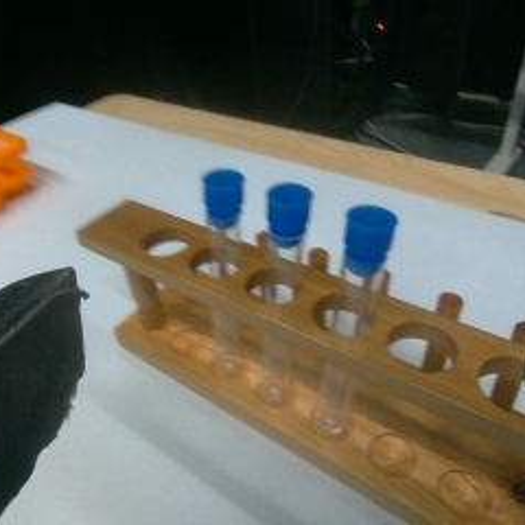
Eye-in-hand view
the blue cap at (289, 195) length estimate: 0.022 m
the blue cap at (289, 195) breadth: 0.013 m
distance camera to the blue cap at (289, 195): 0.165 m
